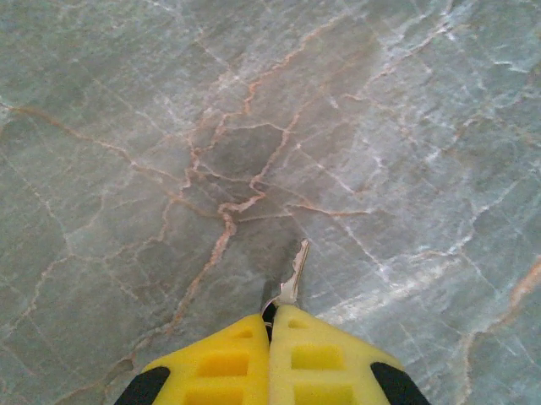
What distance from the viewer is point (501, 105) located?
0.347 ft

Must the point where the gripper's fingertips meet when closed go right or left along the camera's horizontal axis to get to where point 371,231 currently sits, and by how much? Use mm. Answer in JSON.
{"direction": "right", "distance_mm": 32}

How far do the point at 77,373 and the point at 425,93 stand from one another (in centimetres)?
13.7

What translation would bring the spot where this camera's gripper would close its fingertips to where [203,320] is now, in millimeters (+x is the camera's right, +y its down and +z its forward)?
(-21, 1, 9)

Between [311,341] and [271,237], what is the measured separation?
0.036m

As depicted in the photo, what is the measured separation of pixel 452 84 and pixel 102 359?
0.449 ft

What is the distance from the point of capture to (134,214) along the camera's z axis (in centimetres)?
9.6

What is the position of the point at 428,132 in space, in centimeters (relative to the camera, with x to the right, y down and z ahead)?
(5.1, -2.2, 10.4)

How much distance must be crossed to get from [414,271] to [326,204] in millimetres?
38

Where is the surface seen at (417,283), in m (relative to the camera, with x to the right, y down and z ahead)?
(0.050, 0.027, 0.109)

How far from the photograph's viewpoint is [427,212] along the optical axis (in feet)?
0.350

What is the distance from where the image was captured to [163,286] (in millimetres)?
100

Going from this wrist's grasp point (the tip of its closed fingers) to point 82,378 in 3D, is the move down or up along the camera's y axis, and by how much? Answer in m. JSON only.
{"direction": "down", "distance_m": 0.018}

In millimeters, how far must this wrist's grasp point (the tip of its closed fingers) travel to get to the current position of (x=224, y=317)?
17

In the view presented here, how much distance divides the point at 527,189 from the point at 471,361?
0.062 metres

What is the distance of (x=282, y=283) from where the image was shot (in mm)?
103

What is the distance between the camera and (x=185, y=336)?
10.2 centimetres

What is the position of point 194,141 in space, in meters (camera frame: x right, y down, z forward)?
(-0.021, -0.018, 0.096)

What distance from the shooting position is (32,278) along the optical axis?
0.095 meters

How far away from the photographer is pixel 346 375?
0.197 ft

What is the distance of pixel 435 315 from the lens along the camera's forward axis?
4.38 inches

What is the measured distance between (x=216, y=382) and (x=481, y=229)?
98 mm
